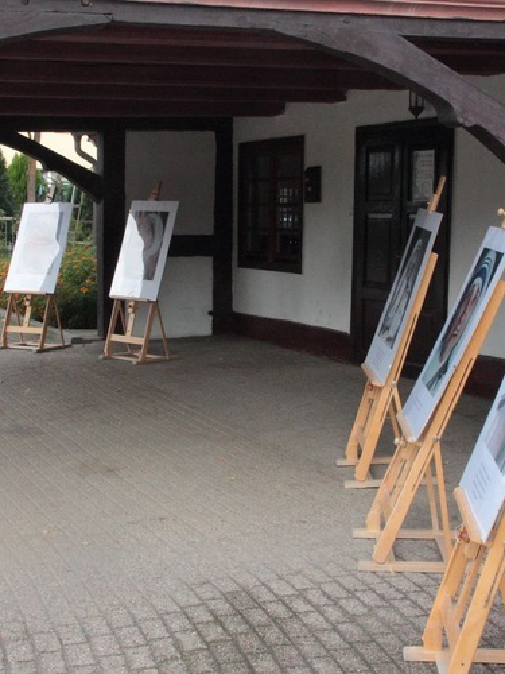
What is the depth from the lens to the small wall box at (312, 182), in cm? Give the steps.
Opposite edges: (312, 165), (312, 203)
Actual span parallel to the image plane ≈ 38.5 cm
Span in the image = 203 - 165 = 38 px
Focal length ≈ 1070 px
Distance from the camera = focal length * actual span / span in the image = 1070 * 38.5 / 38 = 1084.1 cm
